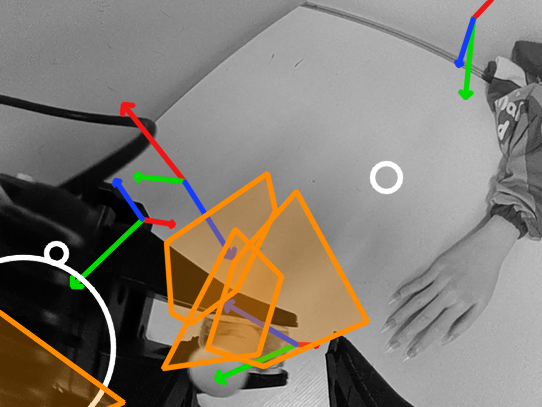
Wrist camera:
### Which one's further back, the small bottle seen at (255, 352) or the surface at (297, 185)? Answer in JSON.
{"result": "surface at (297, 185)"}

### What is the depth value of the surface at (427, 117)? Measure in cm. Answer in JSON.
{"result_cm": 40.2}

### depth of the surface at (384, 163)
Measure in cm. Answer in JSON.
{"result_cm": 39.0}

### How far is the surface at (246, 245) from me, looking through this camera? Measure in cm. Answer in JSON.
{"result_cm": 39.2}

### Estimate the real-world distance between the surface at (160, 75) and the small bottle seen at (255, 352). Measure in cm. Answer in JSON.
{"result_cm": 55.6}

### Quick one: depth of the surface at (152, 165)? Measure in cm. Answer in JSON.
{"result_cm": 49.9}

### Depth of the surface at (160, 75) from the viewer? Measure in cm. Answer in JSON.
{"result_cm": 51.4}

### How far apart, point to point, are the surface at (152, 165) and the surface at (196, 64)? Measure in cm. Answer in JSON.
{"result_cm": 23.8}

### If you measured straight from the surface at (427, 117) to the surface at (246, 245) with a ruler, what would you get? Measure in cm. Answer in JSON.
{"result_cm": 34.4}

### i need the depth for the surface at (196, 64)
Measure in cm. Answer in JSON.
{"result_cm": 55.6}

